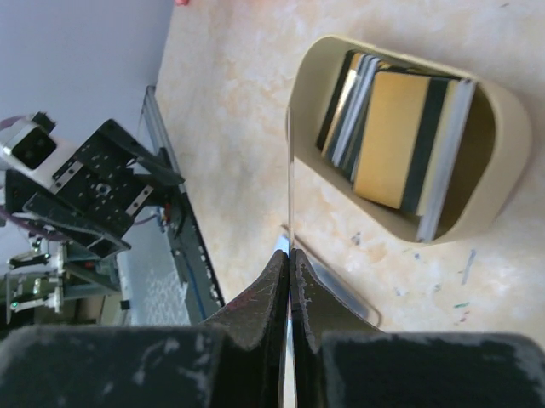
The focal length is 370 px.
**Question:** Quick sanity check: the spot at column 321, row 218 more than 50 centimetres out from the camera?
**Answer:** no

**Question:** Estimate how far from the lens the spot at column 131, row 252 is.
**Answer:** 102.9 centimetres

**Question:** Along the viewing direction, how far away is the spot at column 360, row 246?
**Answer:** 30.5 centimetres

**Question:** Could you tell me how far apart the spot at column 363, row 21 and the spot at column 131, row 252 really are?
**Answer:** 90.4 centimetres

